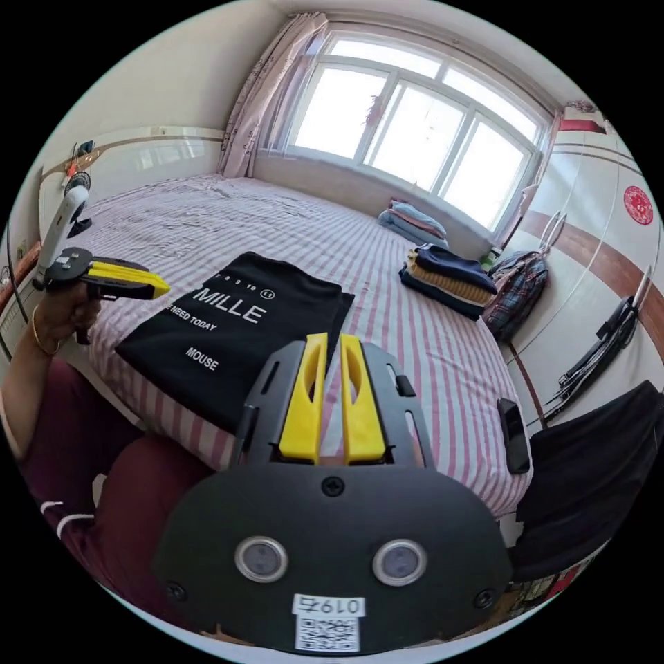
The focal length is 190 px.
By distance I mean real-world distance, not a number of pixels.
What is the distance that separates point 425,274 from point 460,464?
2.176 ft

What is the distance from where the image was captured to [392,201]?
1.666 metres

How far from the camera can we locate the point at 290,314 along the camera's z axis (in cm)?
40.0

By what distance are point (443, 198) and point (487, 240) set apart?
716 millimetres

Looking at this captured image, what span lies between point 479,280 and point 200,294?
0.925m

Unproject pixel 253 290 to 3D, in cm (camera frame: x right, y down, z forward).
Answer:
(-18.6, -10.8, 42.2)

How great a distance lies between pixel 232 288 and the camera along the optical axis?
15.92 inches

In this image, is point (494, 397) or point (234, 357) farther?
point (494, 397)

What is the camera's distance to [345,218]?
1.331 metres

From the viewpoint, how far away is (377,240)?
115.5 centimetres

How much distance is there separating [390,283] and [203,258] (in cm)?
66.2

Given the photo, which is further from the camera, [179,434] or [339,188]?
[339,188]

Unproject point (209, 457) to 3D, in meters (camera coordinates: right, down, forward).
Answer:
(-0.189, 0.183, 0.225)

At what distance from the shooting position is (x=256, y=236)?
68.5 centimetres

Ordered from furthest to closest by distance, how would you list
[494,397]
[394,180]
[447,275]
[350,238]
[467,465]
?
[394,180] → [350,238] → [447,275] → [494,397] → [467,465]

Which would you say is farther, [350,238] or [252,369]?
[350,238]

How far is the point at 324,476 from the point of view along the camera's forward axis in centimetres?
4.7

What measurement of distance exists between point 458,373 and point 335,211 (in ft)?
5.055

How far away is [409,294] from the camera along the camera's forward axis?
2.300ft

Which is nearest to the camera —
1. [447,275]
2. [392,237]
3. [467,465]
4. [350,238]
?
[467,465]

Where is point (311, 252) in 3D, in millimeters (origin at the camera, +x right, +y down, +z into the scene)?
(-85, -327, 708)

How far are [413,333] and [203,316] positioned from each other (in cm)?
51.0

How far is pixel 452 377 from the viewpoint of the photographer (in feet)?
1.392
